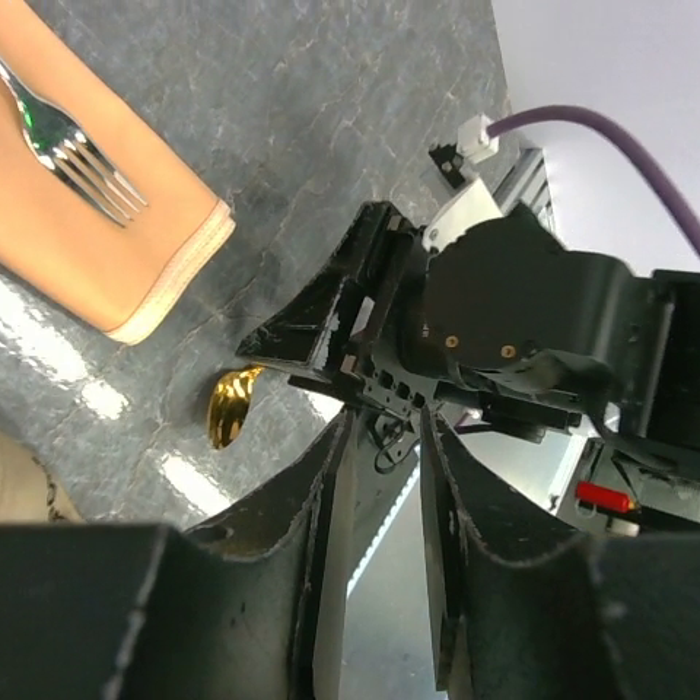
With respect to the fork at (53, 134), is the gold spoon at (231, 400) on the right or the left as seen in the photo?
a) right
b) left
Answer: a) right
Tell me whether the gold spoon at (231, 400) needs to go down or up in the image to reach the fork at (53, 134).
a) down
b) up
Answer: b) up
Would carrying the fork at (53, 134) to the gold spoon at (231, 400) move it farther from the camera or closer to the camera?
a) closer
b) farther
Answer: b) farther
